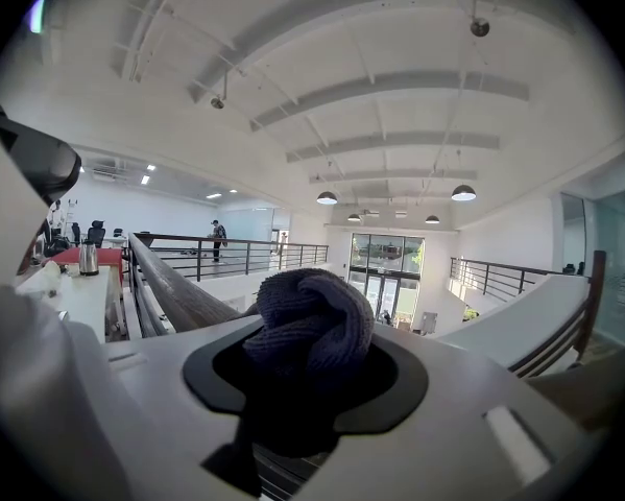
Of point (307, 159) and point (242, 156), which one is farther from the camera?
point (307, 159)
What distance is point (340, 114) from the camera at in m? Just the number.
2.35
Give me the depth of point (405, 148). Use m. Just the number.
2.89
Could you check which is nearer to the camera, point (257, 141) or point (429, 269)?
point (257, 141)
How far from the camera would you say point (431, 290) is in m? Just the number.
5.42
